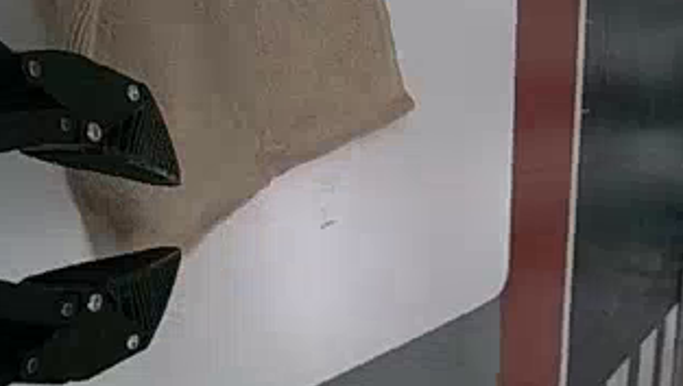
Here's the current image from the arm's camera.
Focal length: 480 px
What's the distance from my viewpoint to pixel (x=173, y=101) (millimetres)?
295 mm
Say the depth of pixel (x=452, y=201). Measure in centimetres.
51.3 cm
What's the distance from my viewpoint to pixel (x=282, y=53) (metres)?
0.347 m
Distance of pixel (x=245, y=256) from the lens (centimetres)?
33.9 cm
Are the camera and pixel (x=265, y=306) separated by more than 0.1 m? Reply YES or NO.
YES
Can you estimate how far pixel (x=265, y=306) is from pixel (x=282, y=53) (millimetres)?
187 mm
